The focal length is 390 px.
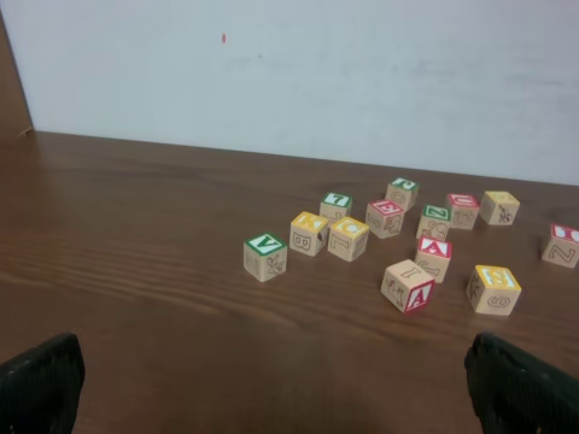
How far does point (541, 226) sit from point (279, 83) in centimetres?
39.2

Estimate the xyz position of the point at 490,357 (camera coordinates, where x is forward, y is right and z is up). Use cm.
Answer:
(8.8, 4.4, -3.1)

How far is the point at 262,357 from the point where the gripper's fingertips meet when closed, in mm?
211

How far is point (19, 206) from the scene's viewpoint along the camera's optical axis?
450 millimetres

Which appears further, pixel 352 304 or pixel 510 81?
pixel 510 81

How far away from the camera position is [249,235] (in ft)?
1.408

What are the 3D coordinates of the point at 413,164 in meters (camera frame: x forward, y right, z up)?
(0.612, 0.189, 0.081)

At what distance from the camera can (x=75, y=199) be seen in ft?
1.557

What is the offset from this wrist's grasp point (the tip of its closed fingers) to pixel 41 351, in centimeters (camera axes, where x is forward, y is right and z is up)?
(-1.6, -4.6, 0.6)

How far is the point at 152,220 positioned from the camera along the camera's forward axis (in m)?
0.444

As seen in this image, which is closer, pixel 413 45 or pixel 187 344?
pixel 187 344

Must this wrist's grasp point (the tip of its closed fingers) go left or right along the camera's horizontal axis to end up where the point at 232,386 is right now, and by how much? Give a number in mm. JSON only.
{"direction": "left", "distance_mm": 35}

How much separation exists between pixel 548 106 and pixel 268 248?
0.453m

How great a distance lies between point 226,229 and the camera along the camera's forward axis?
0.436 m

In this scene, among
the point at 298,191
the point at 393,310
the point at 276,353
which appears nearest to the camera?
the point at 276,353

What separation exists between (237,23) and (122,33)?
0.177m

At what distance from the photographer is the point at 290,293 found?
0.354 metres

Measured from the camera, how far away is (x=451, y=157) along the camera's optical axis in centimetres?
59.8

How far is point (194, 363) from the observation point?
284 millimetres

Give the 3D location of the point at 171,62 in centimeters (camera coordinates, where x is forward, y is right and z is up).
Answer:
(58.1, -17.8, 23.3)

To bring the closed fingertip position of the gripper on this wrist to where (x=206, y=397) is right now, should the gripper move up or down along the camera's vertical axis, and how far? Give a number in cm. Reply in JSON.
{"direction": "down", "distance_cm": 8.8}

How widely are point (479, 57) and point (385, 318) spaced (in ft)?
1.285

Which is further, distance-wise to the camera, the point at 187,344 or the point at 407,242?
the point at 407,242

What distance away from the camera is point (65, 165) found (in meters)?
0.554

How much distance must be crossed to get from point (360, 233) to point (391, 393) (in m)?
0.158

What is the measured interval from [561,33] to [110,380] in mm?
623

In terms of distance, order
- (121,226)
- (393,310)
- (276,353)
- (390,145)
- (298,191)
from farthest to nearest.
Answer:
1. (390,145)
2. (298,191)
3. (121,226)
4. (393,310)
5. (276,353)
